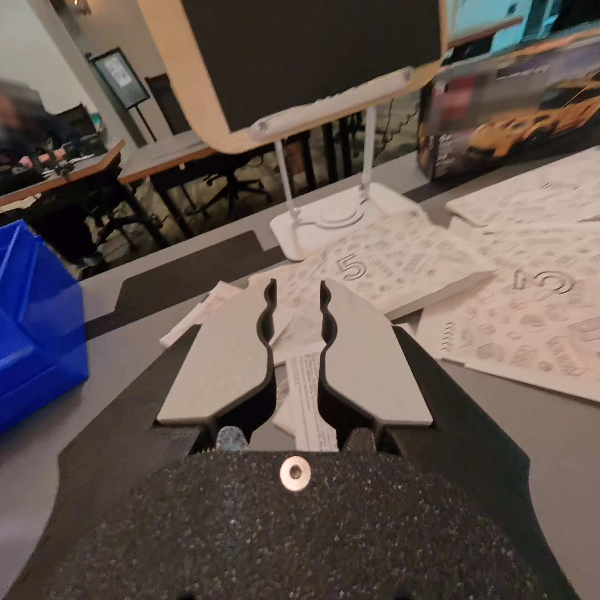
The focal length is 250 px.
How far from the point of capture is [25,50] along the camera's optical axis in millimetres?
2709

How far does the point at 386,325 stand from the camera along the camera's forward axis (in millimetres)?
95

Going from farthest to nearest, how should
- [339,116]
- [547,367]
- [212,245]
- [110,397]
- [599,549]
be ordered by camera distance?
[212,245]
[339,116]
[110,397]
[547,367]
[599,549]

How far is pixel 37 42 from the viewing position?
2.718 metres

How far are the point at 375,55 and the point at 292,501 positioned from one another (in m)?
0.427

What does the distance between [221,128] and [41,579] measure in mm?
358

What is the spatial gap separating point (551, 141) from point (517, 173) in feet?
0.227

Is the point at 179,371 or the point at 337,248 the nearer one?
the point at 179,371

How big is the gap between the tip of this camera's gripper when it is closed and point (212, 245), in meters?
0.380

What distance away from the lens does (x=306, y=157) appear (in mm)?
1832

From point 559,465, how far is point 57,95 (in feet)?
15.904

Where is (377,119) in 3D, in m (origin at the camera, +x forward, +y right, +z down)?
(3.340, 1.030, -2.398)

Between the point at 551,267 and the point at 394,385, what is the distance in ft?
0.902

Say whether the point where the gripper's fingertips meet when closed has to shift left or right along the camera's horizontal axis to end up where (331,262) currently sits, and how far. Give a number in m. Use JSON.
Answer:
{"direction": "right", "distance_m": 0.040}

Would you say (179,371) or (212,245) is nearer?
(179,371)

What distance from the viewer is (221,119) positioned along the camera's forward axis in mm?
292

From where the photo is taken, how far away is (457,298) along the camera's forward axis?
0.850 ft

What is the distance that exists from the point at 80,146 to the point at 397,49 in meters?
1.807

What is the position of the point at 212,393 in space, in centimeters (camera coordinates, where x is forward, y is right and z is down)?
(6.8, -2.4, 2.5)

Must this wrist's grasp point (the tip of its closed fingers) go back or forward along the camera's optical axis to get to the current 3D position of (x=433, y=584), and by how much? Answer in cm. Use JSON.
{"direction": "back", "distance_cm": 10.6}

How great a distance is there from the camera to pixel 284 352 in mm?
252

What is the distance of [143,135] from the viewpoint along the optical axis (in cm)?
456.9

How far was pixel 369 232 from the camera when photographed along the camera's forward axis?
323mm

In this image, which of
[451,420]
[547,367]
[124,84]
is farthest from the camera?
[124,84]

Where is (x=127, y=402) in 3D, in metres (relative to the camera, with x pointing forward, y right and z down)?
(0.065, -0.045, 0.027)

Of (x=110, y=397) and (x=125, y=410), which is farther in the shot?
(x=110, y=397)

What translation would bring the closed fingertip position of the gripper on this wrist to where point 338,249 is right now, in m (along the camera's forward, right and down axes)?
(0.174, 0.050, -0.054)
